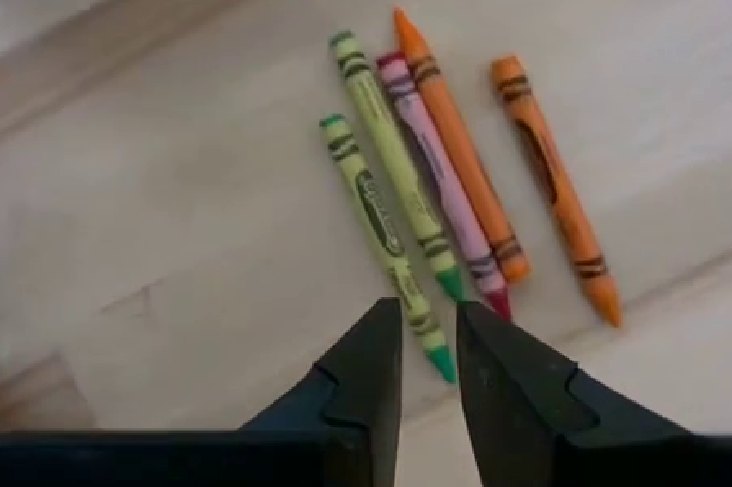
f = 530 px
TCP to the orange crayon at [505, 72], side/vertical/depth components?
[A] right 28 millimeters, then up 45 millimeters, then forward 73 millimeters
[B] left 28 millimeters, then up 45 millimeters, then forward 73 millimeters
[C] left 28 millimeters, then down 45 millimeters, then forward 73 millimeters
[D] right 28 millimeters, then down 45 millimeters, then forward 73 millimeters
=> A
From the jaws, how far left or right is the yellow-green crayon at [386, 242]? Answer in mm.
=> left 9 millimeters
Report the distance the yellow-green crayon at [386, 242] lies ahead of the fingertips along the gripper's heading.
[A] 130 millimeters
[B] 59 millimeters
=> B
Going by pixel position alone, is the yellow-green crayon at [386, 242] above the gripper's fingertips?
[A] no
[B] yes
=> B
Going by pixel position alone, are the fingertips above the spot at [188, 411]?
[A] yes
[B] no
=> A
